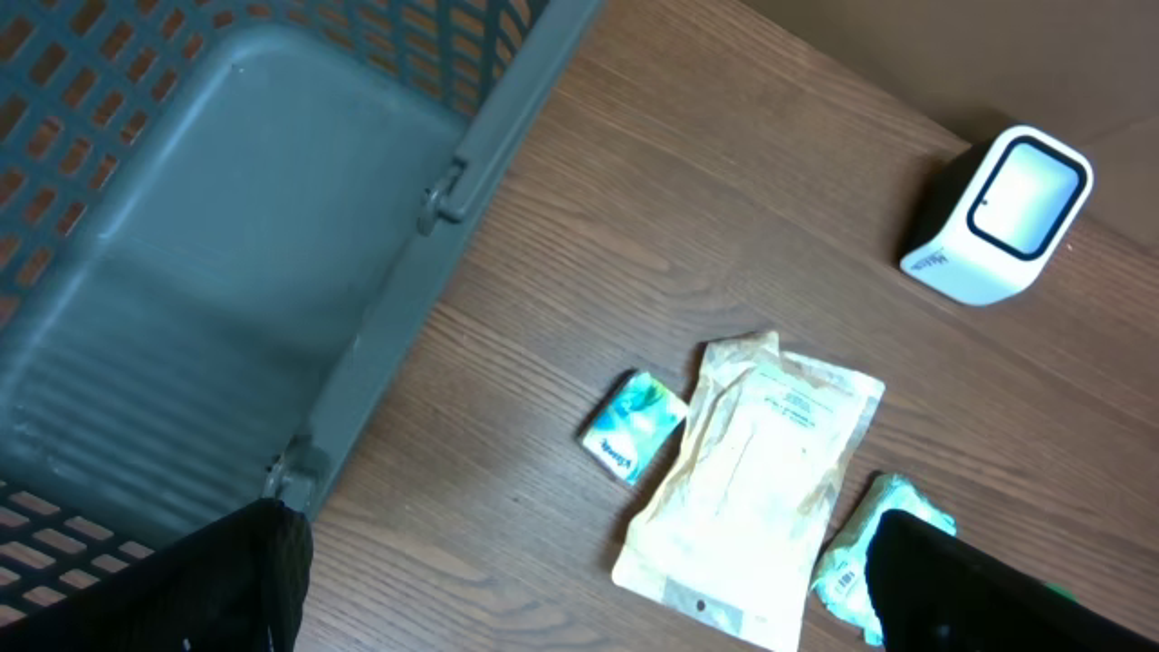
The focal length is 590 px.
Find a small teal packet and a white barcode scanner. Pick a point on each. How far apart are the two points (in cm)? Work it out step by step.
Small teal packet: pixel (641, 415), depth: about 44.0 cm
White barcode scanner: pixel (1007, 196), depth: about 45.9 cm
Gap in the image plane: about 33.6 cm
Depth gap = 45.9 - 44.0 = 1.9 cm
Straight-line distance = sqrt(gap in the image plane^2 + depth gap^2) = sqrt(33.6^2 + 1.9^2) = 33.7 cm
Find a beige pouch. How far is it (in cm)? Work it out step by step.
Location: (727, 533)
Edges: (680, 454), (829, 514)
Apparent size = sqrt((829 - 680)^2 + (514 - 454)^2) = 161 px
Real size: about 12.5 cm
Distance from the camera = focal length * real size / apparent size = 590 * 12.5 / 161 = 45.8 cm
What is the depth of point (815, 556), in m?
0.469
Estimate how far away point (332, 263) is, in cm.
42.6
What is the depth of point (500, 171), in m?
0.194
